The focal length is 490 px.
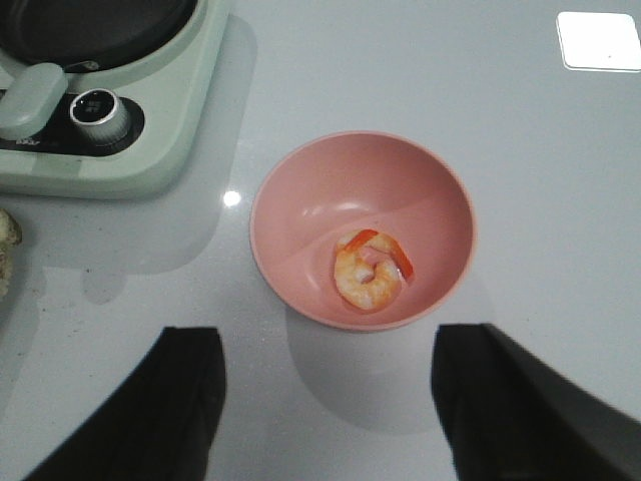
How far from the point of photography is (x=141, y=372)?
9.4 centimetres

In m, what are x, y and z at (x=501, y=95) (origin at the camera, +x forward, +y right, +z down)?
(0.411, 0.152, -0.110)

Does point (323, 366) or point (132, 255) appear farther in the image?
point (132, 255)

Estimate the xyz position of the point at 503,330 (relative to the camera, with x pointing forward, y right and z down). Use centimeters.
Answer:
(32.0, 12.0, 6.5)

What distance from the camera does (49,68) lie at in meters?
0.314

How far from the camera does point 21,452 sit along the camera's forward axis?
0.297 metres

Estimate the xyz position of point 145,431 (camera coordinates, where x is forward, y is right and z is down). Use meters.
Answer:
(0.080, -0.027, 0.032)

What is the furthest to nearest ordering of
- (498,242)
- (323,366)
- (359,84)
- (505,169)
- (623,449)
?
(359,84)
(505,169)
(498,242)
(323,366)
(623,449)

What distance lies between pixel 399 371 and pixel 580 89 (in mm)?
281

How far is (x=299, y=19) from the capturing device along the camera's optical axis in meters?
0.462

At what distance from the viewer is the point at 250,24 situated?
462 millimetres

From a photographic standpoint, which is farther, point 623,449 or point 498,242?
point 498,242

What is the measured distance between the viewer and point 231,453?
293 mm

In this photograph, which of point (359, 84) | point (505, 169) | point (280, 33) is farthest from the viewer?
point (280, 33)

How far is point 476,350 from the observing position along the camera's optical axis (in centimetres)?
9.9

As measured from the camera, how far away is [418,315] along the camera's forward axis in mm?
262

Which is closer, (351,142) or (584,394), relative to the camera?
(584,394)

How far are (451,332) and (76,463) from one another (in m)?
0.073

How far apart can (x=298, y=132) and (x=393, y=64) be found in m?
0.108

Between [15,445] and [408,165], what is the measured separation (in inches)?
11.74

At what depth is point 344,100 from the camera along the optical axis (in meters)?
0.415

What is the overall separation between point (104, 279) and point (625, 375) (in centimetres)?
34.5

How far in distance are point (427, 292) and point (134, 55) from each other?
0.262 meters
